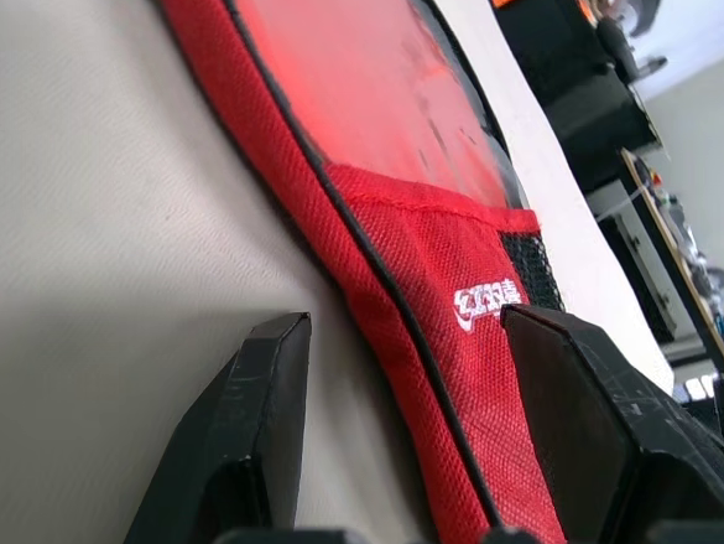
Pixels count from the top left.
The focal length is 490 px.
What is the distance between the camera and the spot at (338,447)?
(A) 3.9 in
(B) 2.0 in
(A) 3.9 in

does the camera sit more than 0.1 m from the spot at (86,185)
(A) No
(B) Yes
(A) No

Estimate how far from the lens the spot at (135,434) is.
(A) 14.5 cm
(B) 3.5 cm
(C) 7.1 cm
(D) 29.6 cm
(C) 7.1 cm

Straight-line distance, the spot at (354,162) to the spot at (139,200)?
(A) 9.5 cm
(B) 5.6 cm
(B) 5.6 cm

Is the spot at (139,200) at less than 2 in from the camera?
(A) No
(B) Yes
(A) No

